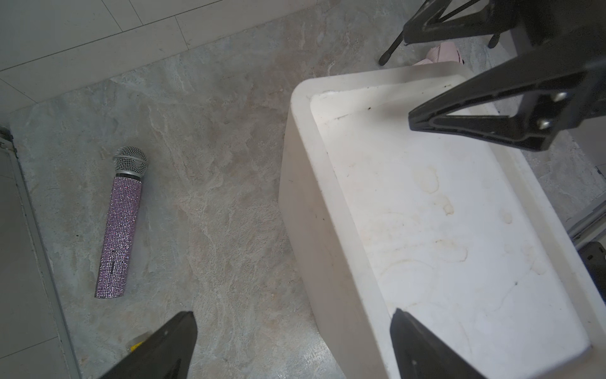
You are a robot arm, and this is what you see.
what is distance of the point at (121,69) to the camera
Roughly is fine. Don't use digits.
=> forty-three centimetres
Along the viewing direction, how far away is the microphone at pixel (119,226)? Roughly is fine. Don't use digits.
=> thirty-four centimetres
how far away is the microphone at pixel (119,226) from the point at (69,36)
Roughly is fine. Don't use digits.
=> thirty-one centimetres
does the point at (445,267) sit further than 8 centimetres away from the lens
Yes or no?
=> yes
Depth ordering question: the point at (234,129) in front of the point at (345,177) relative to the camera? Yes or no?
=> no
